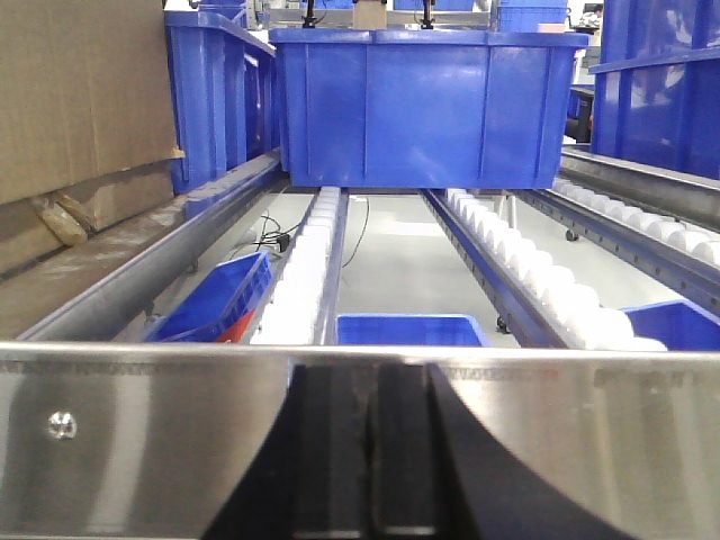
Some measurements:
How far is pixel [362, 350] from me, looking through this camera (centimeters)? Number only.
21.4
Is pixel [325, 460] farther from the camera than pixel [235, 468], or is it the other way around?
pixel [235, 468]
camera to pixel [257, 366] longer than camera to pixel [422, 91]? Yes or no?
no
camera to pixel [179, 27] distance pls
(Unit: centimeters) Number only.
49.6
What's the depth to pixel [188, 17] (centimeters)? Number only.
49.6
